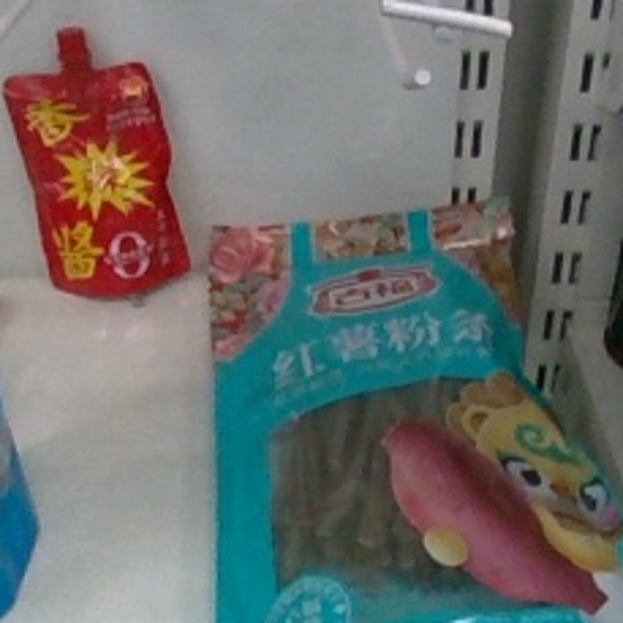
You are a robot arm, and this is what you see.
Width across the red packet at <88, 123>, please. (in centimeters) 9.0 cm.
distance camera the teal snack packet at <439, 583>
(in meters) 0.456 m.
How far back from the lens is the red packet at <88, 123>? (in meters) 0.679 m.
